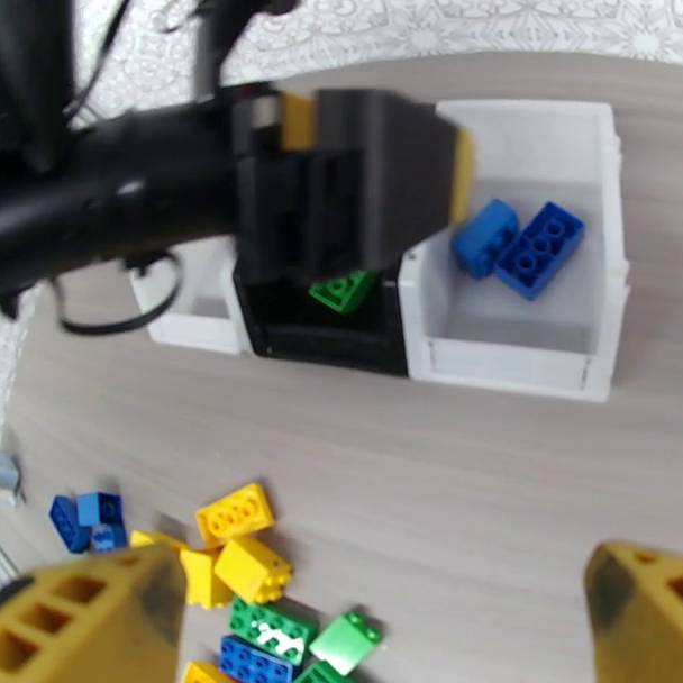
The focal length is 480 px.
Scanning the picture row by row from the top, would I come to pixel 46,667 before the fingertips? No.
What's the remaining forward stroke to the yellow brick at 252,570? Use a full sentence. The fingertips would draw level with the yellow brick at 252,570 after a forward move of 0.121 meters.
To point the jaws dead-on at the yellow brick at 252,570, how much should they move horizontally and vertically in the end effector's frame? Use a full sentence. It's 0.096 meters left and 0.176 meters down in the gripper's frame.
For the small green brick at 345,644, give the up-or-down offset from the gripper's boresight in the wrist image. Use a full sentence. Measured in the wrist cam image, the small green brick at 345,644's vertical distance from the end effector's aim line is 0.204 meters down.
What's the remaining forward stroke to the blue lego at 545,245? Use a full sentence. The blue lego at 545,245 lies ahead of the gripper tips, along the gripper axis, by 0.232 meters.
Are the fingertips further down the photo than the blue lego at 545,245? Yes.
